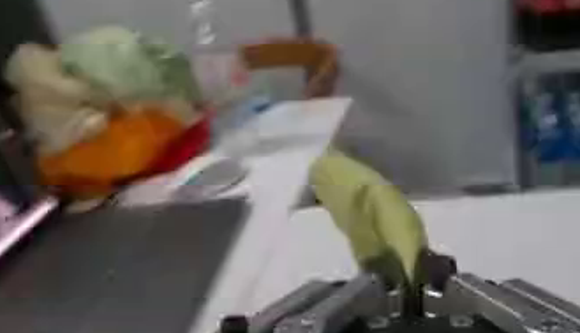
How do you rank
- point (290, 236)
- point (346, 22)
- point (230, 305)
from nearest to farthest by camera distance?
1. point (230, 305)
2. point (290, 236)
3. point (346, 22)

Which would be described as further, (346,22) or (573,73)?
(346,22)

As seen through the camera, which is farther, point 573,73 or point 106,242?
point 573,73

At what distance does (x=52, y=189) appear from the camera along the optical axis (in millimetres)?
872

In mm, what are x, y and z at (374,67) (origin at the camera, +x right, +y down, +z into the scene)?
(289, -334, 1937)

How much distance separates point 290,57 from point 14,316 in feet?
3.994

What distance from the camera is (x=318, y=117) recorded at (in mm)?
940

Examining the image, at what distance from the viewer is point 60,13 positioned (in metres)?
2.225

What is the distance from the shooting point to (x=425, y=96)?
1924 mm

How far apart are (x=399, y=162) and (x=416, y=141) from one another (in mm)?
111

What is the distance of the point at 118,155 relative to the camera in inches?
33.69

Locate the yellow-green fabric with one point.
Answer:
(371, 214)

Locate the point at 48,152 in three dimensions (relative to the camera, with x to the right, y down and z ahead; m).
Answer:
(-0.338, -0.022, 0.882)

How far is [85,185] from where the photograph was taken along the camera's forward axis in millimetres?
860

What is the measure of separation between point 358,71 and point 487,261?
150.7 cm

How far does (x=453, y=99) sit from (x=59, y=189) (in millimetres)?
1368

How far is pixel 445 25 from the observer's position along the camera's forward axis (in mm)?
1784

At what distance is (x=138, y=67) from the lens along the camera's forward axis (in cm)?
85.7
